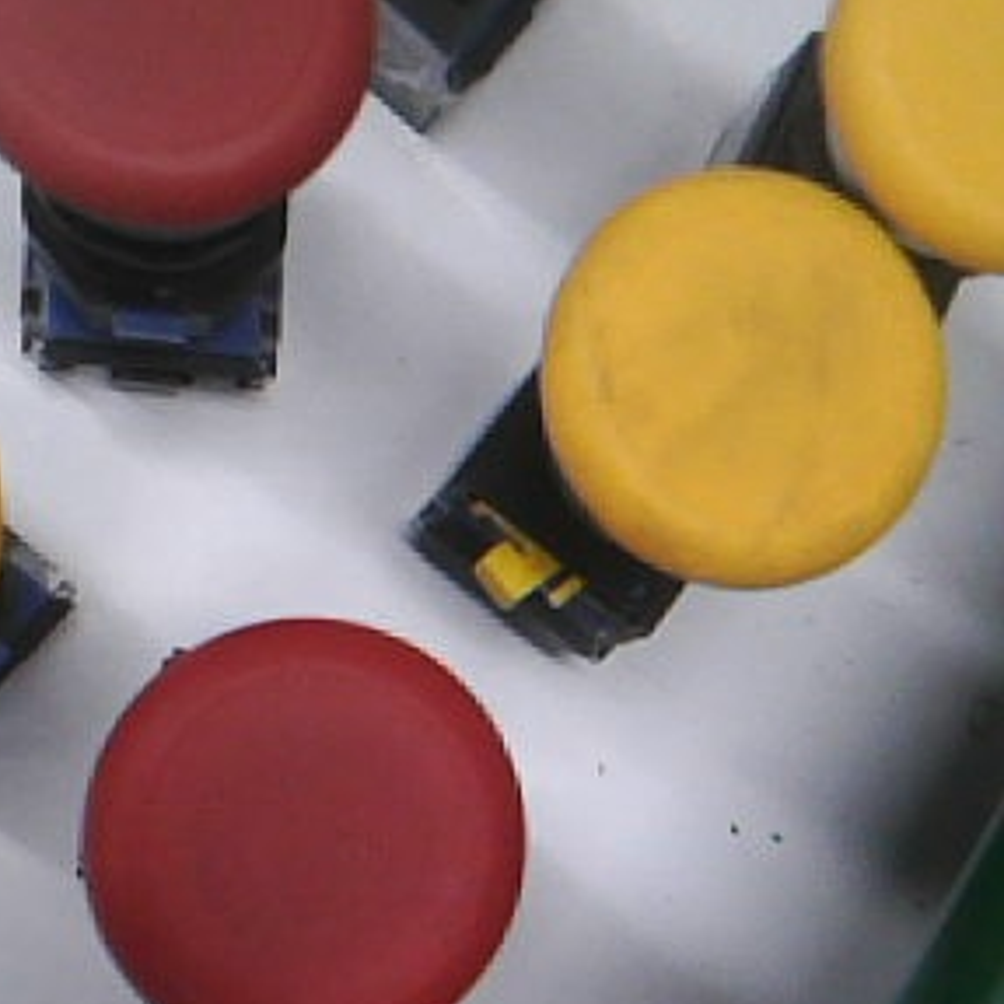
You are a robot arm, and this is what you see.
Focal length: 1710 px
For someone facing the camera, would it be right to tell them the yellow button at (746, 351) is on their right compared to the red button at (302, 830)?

No

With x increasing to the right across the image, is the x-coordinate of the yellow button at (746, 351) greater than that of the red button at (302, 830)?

Yes

